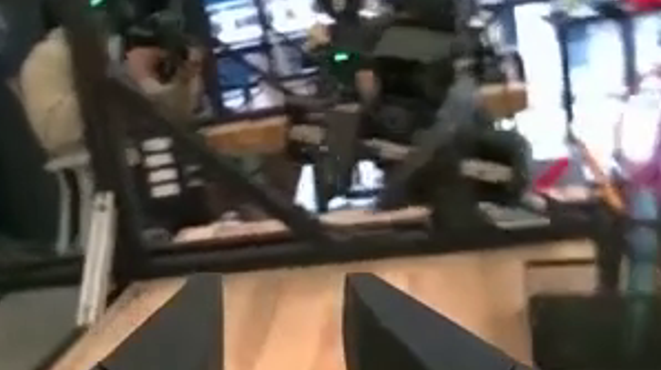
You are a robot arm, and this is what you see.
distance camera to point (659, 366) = 48 cm
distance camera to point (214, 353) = 8 cm
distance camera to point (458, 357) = 8 cm
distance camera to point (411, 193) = 53 cm
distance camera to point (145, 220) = 81 cm
